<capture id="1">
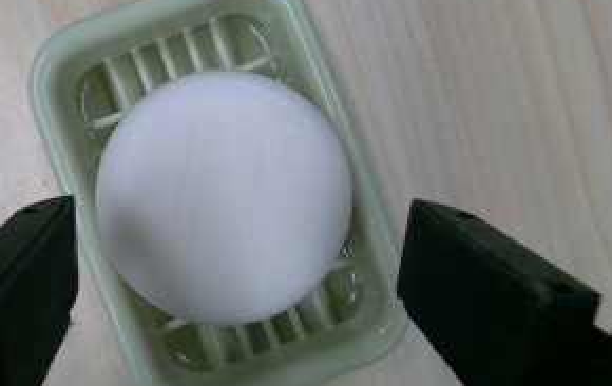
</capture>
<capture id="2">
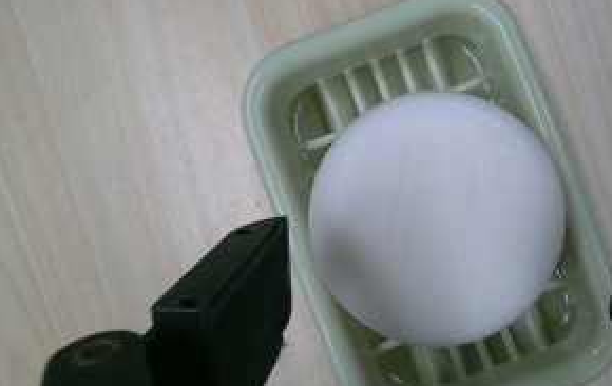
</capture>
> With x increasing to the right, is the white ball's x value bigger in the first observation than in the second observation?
no
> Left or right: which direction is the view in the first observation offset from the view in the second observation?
right
